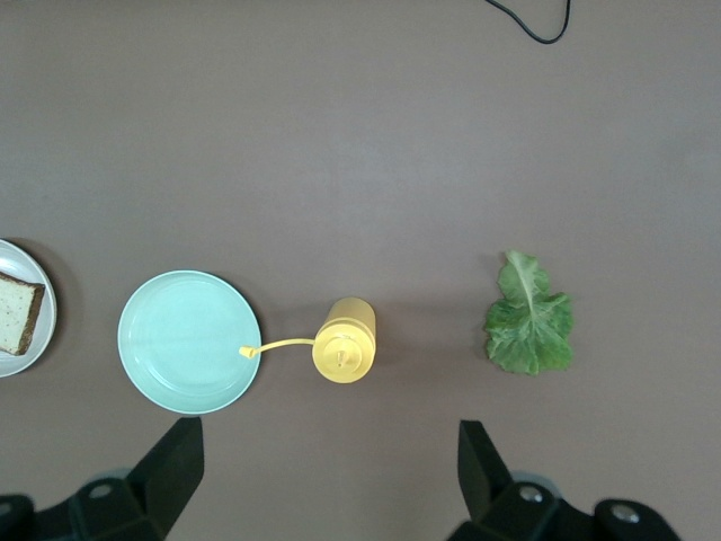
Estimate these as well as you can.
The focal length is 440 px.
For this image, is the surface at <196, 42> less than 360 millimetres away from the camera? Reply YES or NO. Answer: NO
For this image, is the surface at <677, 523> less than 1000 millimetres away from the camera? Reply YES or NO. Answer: YES
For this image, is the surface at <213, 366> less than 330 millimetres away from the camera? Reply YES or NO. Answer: NO
